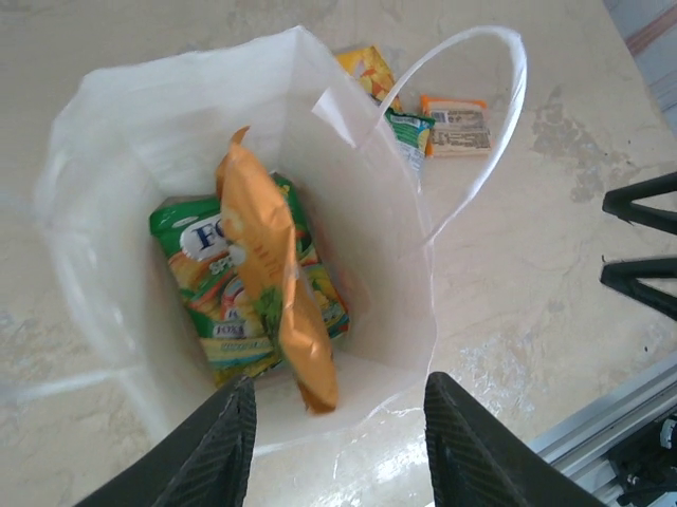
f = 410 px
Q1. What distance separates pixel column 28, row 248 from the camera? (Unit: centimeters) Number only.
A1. 40.9

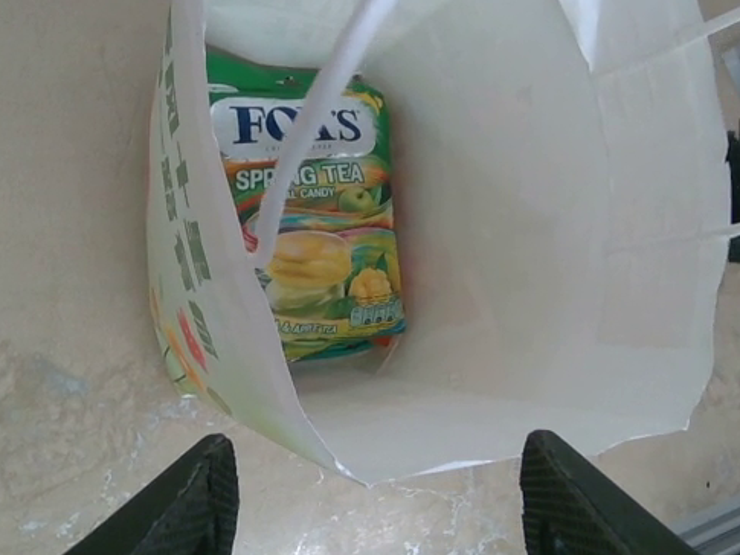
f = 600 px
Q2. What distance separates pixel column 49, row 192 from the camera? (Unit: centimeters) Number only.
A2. 34.0

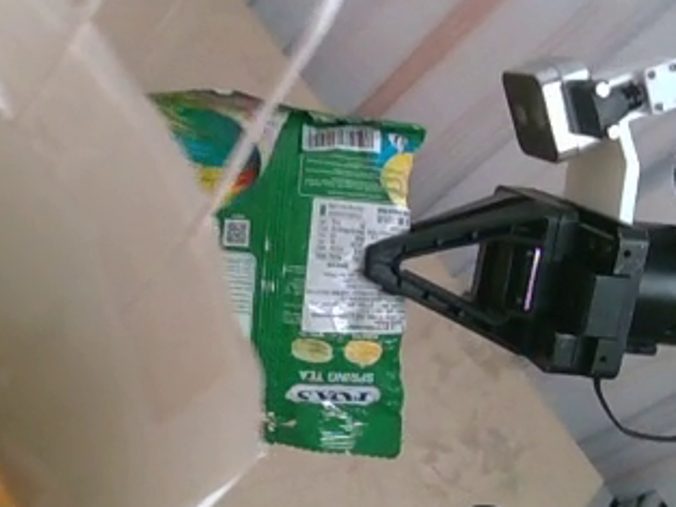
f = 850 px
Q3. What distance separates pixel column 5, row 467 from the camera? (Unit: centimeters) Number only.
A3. 30.8

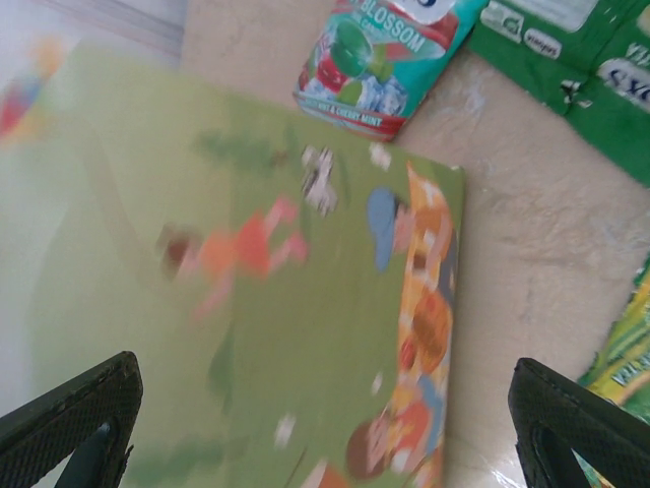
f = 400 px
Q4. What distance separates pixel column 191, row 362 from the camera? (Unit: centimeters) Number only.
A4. 14.9

